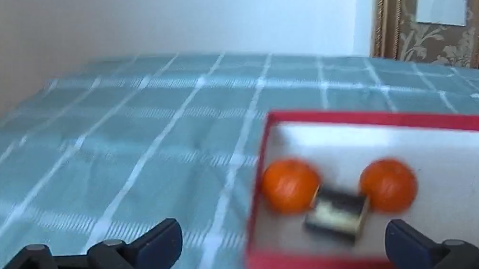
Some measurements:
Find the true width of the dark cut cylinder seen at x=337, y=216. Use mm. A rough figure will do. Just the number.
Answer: 34
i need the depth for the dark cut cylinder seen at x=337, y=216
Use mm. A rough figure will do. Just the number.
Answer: 213
